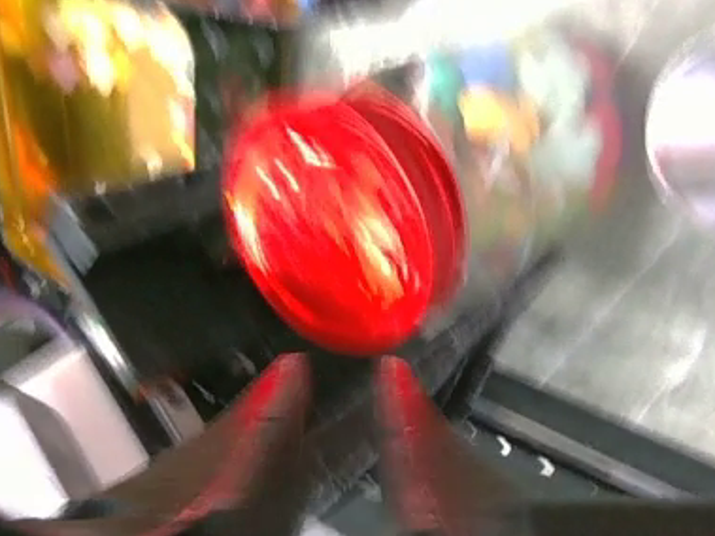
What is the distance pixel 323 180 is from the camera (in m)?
0.175

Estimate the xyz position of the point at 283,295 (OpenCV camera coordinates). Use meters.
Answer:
(-0.020, 0.007, 0.198)

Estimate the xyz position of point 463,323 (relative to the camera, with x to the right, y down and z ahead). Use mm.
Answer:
(32, 17, 223)

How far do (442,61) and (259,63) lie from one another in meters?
0.114

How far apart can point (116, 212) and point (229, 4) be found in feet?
0.382

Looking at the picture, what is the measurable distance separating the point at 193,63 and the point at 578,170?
0.158 metres

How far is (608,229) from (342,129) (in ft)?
0.477

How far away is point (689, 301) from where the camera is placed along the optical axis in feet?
0.869

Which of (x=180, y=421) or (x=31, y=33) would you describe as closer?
(x=180, y=421)

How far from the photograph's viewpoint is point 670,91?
18.5 cm

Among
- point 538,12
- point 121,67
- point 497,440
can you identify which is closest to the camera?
point 538,12

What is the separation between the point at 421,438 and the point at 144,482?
0.124ft

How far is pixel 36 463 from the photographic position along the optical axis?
169 mm

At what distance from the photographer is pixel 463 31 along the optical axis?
28.3 centimetres

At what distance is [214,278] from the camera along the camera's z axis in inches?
9.78

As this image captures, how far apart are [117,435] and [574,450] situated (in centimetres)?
19.5

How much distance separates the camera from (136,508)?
0.076 meters

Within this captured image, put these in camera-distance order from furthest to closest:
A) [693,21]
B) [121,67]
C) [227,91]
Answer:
[121,67] > [227,91] > [693,21]

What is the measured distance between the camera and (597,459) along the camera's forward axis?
0.313 metres

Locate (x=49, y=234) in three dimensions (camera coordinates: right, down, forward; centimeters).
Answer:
(-9.4, -1.0, 22.8)

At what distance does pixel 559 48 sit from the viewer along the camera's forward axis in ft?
0.810

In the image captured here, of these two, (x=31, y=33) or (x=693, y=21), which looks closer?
(x=693, y=21)

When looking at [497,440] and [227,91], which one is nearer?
[227,91]
